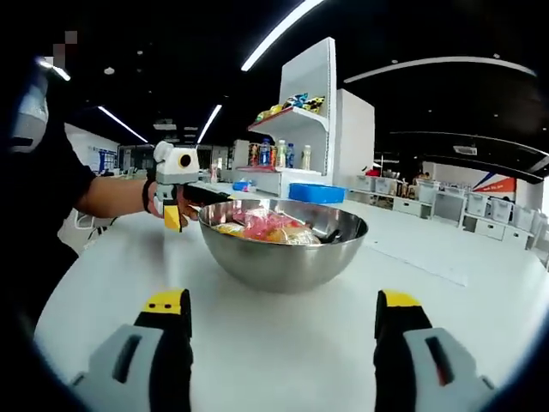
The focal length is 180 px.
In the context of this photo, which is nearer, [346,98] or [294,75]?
[294,75]

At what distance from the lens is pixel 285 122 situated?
1.16 meters

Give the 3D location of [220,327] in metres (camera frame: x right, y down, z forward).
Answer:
(-0.058, 0.112, 0.133)

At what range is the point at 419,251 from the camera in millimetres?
322

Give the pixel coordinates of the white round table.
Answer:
[480, 309]

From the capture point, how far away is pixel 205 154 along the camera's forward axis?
221.14 inches

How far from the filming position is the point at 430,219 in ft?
5.17

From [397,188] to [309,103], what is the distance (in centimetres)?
174.9

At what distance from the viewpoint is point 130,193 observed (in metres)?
0.28

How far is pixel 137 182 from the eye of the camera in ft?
0.94

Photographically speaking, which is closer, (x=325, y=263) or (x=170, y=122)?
(x=325, y=263)

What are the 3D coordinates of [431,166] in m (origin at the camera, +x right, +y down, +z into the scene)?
(5.973, -1.633, 5.322)

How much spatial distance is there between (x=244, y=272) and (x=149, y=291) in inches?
5.28

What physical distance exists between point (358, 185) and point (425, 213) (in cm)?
124.4

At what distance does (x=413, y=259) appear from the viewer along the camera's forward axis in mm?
286

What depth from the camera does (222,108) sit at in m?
4.35

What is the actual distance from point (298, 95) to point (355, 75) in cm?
236.8

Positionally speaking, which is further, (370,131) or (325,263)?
(370,131)
